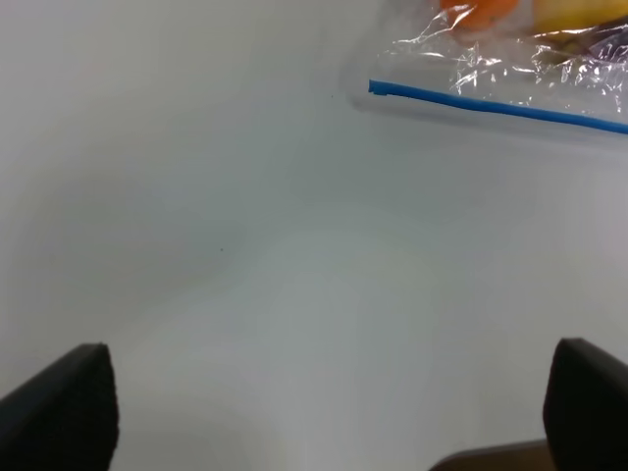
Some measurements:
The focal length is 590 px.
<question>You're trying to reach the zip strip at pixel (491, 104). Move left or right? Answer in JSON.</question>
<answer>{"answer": "right"}</answer>
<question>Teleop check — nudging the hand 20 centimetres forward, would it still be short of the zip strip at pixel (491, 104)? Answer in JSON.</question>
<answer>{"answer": true}</answer>
